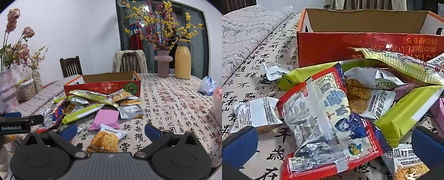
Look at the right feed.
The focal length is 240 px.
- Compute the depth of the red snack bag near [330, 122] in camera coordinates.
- 0.22 meters.
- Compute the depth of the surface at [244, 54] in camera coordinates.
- 0.44 meters.
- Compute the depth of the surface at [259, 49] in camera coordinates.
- 0.50 meters.
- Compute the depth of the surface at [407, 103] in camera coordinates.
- 0.26 meters.
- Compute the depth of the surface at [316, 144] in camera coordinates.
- 0.22 meters.
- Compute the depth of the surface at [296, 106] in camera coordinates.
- 0.27 meters.
